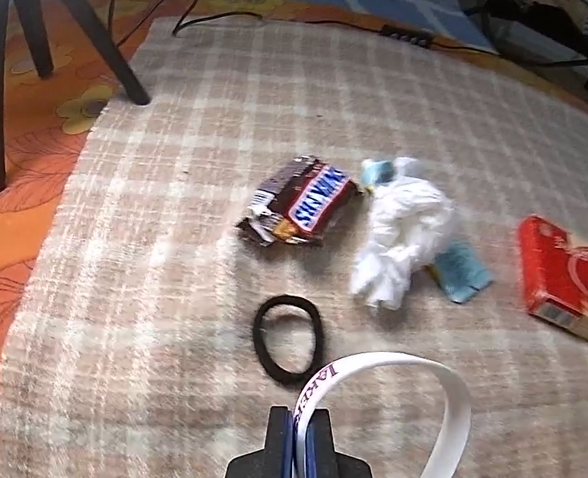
Q: what depth is pixel (64, 211) at
A: 22.9 cm
Q: Pixel (284, 248) — depth?
A: 23.4 cm
Q: For this image, determine the depth of pixel (43, 174).
A: 25.6 cm
Q: Is pixel (128, 121) or pixel (188, 337) the nearer one?
A: pixel (188, 337)
Q: Please report the distance between the lens and pixel (124, 453).
A: 15.4 cm
